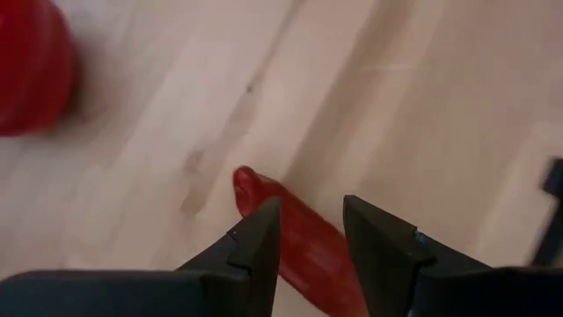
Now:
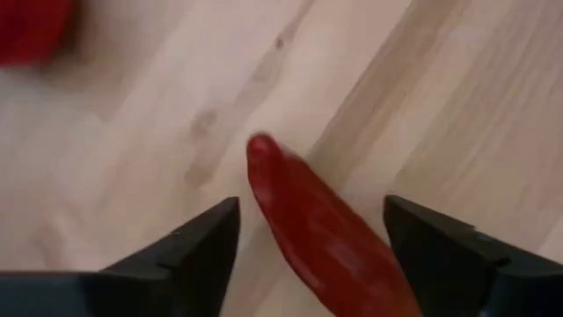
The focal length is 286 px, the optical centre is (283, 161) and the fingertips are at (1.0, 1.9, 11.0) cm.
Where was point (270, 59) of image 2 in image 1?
[243, 102]
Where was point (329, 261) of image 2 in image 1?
[308, 264]
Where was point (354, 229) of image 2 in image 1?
[326, 234]
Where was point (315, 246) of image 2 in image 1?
[296, 253]
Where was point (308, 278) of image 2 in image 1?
[294, 280]
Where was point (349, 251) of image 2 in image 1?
[324, 253]
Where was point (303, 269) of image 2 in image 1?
[290, 274]
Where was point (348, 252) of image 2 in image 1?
[324, 254]
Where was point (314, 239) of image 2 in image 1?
[294, 248]
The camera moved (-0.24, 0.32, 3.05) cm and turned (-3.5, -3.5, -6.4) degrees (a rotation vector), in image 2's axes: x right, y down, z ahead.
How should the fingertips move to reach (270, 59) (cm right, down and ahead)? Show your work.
In image 1: (243, 102)
Lens distortion: small
Corrected for the turn = (243, 102) rotated by (3.5, 3.5, 6.4) degrees = (268, 81)
Shift in y = 81 - 59 = 22 px
Pixels from centre = 81 - 161 = -80 px
Depth = (focal length * move down - pixels from centre * move ahead) / shift = (286 * 0.32 - (-80) * 3.05) / 22 = (91.52 - (-244)) / 22 = 335.52 / 22 = 15.3 cm
Right of the camera = (x - centre x) * depth / focal length = (270 - 283) * 15.3 / 286 = -0.7 cm
Down from the camera = (y - centre y) * depth / focal length = (59 - 161) * 15.3 / 286 = -5.5 cm
Offset = (right, down, depth) - fingertips = (-0.7, -5.5, 15.3) - (1.0, 1.9, 11.0) = (-1.7, -7.4, 4.3) cm
Between the fingers? no
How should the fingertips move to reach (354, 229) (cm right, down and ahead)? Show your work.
In image 1: (326, 234)
Lens distortion: small
Corrected for the turn = (326, 234) rotated by (3.5, 3.5, 6.4) degrees = (336, 222)
Shift in x = 336 - 354 = -18 px
Pixels from centre = 336 - 283 = 53 px
Depth = (focal length * move right - pixels from centre * move ahead) / shift = (286 * (-0.24) - 53 * 3.05) / (-18) = (-68.64 - 161.65) / (-18) = -230.29 / (-18) = 12.8 cm
Right of the camera = (x - centre x) * depth / focal length = (354 - 283) * 12.8 / 286 = 3.2 cm
Down from the camera = (y - centre y) * depth / focal length = (229 - 161) * 12.8 / 286 = 3.0 cm
Offset = (right, down, depth) - fingertips = (3.2, 3.0, 12.8) - (1.0, 1.9, 11.0) = (2.2, 1.1, 1.8) cm
Between the fingers? maybe
